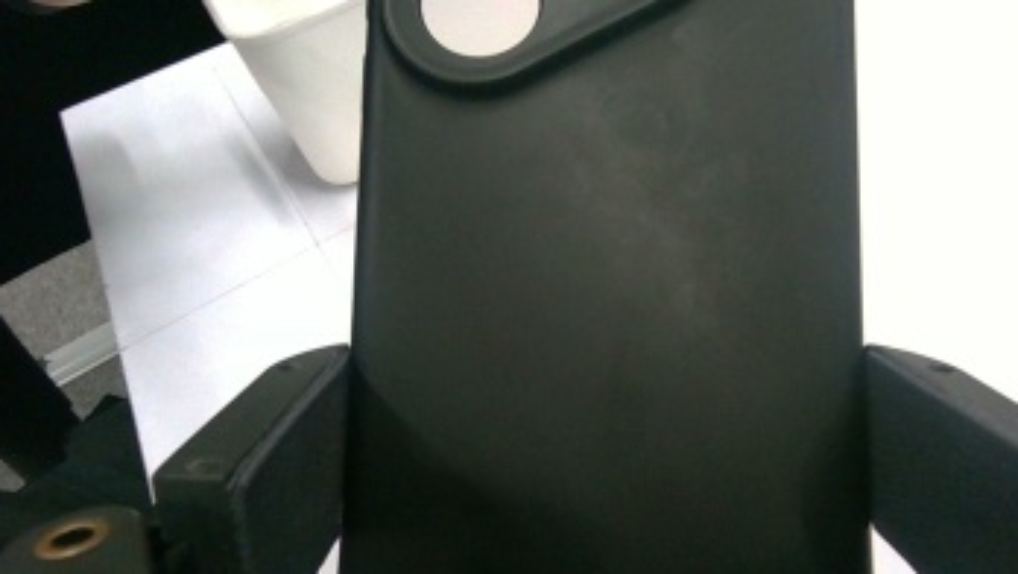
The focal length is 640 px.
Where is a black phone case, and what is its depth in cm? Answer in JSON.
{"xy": [606, 537], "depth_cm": 7.9}
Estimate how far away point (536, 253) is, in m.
0.080
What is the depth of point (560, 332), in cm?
8.0
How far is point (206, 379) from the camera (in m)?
0.289
